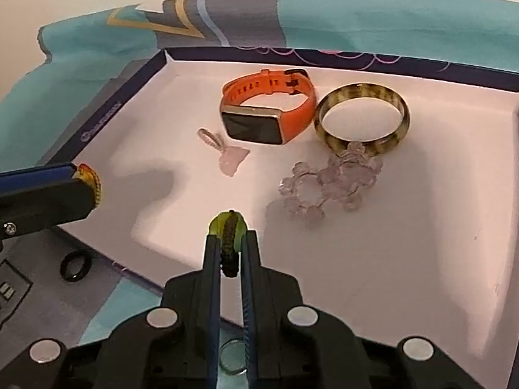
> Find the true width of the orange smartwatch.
around 6.2 cm
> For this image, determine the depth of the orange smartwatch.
around 23.8 cm
